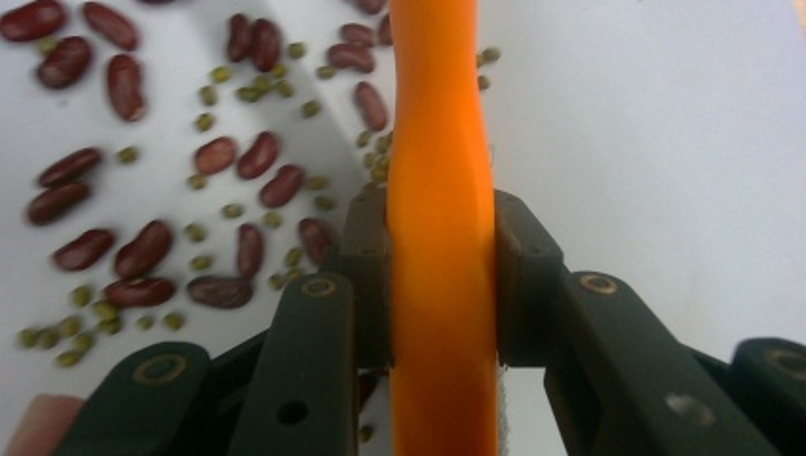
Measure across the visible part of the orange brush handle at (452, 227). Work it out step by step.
Actual span ≈ 1.9 cm
Edges: (388, 228), (493, 227)
Apparent span = sqrt((493 - 388)^2 + (228 - 227)^2) = 105 px
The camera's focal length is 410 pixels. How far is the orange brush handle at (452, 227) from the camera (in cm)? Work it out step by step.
Depth = focal length * actual span / apparent span = 410 * 1.9 / 105 = 7.4 cm
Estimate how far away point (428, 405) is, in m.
0.076
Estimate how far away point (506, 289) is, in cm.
7.4
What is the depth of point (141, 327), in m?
0.112
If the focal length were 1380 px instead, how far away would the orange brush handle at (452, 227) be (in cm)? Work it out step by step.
Depth = focal length * actual span / apparent span = 1380 * 1.9 / 105 = 25.0 cm
